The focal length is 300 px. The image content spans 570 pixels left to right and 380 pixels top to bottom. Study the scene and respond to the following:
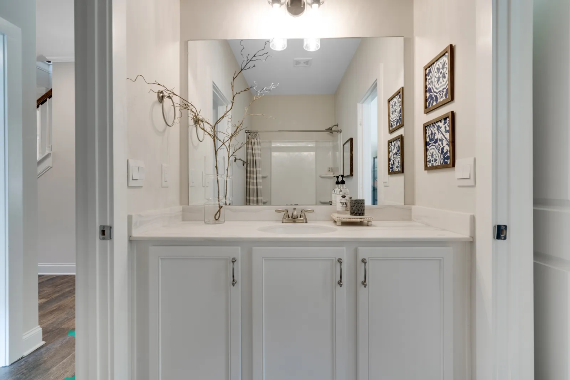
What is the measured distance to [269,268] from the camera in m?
1.29

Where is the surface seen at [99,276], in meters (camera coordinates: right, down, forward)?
(-0.73, 0.35, 1.18)

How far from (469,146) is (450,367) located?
942 millimetres

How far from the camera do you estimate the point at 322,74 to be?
1.91 m

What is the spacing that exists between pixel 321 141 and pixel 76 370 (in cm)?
165

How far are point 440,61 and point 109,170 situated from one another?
1621mm

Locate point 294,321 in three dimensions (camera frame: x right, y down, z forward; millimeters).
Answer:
(39, 568, 1280)

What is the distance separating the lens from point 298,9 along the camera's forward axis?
182 centimetres

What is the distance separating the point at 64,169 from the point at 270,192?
9.67 feet

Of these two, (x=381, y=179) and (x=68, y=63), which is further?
(x=68, y=63)

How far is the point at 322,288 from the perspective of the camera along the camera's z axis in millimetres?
1278

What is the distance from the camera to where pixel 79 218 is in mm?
1179

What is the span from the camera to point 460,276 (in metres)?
1.26

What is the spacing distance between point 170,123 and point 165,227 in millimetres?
612

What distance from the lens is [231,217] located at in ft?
6.22

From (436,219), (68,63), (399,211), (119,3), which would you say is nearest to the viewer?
(119,3)

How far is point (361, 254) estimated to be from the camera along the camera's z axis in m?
1.28

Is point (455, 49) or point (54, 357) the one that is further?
point (54, 357)

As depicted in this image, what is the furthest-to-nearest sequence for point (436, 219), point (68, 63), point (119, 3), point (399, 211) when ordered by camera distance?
point (68, 63)
point (399, 211)
point (436, 219)
point (119, 3)

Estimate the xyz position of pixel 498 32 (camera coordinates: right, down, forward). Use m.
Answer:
(0.78, -0.58, 1.08)

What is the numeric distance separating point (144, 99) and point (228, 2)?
926 mm

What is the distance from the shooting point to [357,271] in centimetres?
128
